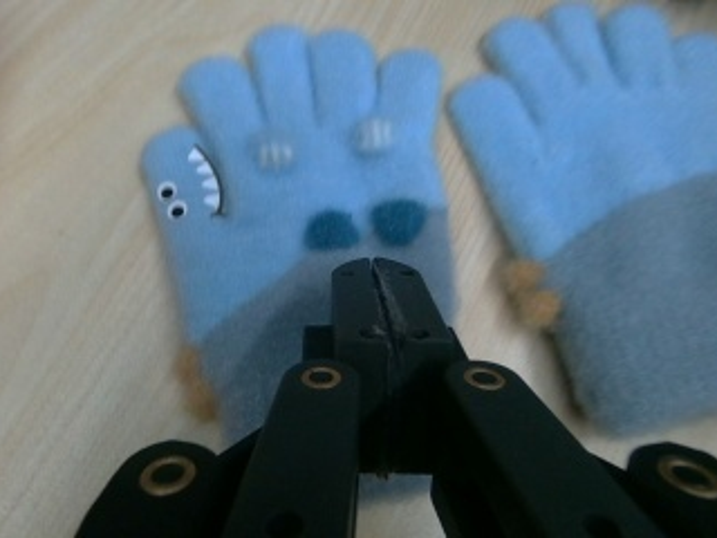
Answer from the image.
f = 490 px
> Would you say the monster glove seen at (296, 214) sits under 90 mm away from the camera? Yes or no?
No.
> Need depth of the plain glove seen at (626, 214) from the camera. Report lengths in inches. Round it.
5 in.
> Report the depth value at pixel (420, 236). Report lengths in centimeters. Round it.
14 cm.
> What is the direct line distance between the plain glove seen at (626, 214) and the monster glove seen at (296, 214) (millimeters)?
87 mm.
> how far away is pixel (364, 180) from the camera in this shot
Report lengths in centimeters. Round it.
14 cm.
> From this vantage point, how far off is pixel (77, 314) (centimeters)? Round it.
12 cm.
